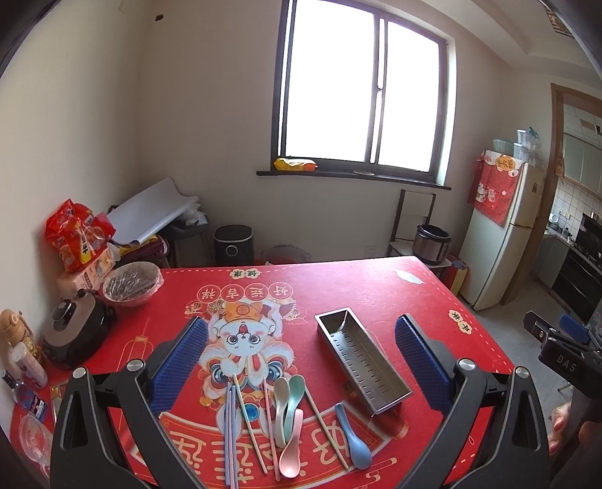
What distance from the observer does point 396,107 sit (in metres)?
1.375

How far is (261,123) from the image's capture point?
1191mm

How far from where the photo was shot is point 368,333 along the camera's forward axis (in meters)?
0.502

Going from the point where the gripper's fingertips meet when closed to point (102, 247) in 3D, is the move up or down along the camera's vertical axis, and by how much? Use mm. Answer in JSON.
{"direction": "up", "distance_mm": 45}

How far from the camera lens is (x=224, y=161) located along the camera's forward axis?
124.7 cm

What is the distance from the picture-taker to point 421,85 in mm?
1300

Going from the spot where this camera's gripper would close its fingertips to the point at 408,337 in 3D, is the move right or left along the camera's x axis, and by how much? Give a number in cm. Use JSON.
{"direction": "right", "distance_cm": 5.3}

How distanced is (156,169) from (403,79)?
184.6cm

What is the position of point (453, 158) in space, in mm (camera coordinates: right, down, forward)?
(1284, -762, 1512)

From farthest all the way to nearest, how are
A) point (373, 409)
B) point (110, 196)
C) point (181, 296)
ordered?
point (110, 196) > point (181, 296) > point (373, 409)

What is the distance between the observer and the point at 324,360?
0.477 metres

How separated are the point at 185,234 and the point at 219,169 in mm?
448

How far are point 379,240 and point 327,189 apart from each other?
61.1 centimetres

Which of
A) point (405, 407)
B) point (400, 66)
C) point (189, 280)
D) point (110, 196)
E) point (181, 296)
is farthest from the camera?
point (400, 66)

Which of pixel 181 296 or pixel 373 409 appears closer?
pixel 373 409

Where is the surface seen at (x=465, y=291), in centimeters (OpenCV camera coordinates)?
(153.8, 38.3, 172.3)

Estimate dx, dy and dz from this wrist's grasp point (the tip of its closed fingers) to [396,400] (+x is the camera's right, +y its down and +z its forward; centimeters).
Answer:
(18.4, 24.9, 21.1)

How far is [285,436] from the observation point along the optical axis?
12.03 inches

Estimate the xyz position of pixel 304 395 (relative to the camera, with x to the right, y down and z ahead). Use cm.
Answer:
(1.1, 28.9, 39.6)

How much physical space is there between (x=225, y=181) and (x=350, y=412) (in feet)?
4.290

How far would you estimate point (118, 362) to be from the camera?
378 mm

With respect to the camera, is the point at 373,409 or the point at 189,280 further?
the point at 189,280

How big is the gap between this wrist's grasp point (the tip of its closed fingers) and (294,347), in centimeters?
42.4

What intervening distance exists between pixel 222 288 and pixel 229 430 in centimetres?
43.4

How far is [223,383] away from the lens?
0.404m

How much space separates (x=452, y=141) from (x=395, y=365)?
1.836m

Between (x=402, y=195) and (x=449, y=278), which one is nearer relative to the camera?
(x=402, y=195)
